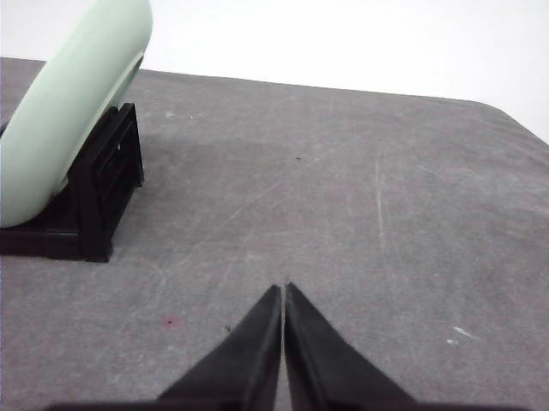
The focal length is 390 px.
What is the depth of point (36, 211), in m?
0.24
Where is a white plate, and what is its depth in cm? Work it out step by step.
Pixel: (84, 80)
Opposite edges: (32, 85), (93, 126)
Span in pixels = √((93 − 32)² + (126 − 85)²) = 73 px
Physical span ≈ 4.0 cm
Distance from the camera = focal length × physical span / span in pixels = 390 × 4.0 / 73 = 21.4 cm
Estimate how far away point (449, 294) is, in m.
0.29
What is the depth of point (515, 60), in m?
0.67
